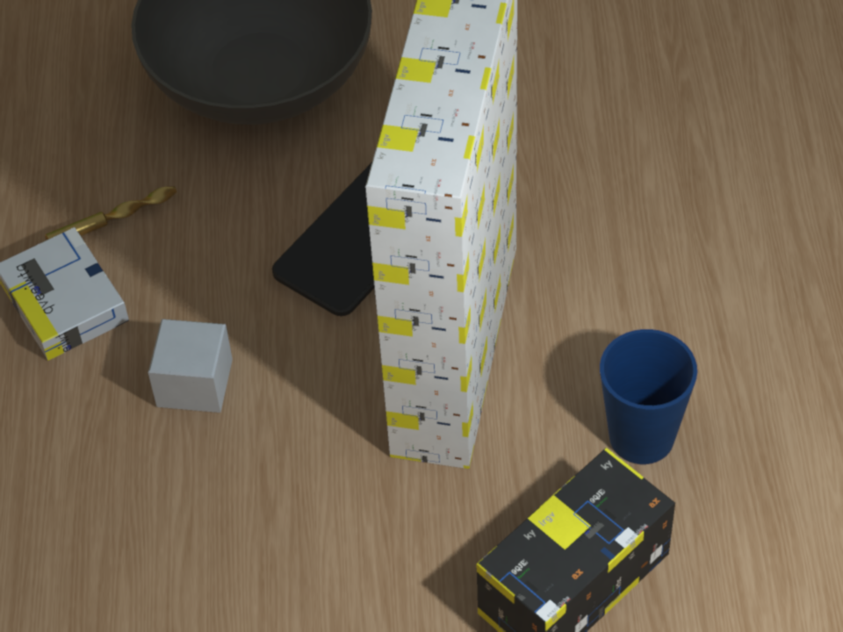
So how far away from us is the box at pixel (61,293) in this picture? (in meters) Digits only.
1.57
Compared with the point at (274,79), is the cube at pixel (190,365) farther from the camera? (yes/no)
No.
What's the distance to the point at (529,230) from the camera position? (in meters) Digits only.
1.62
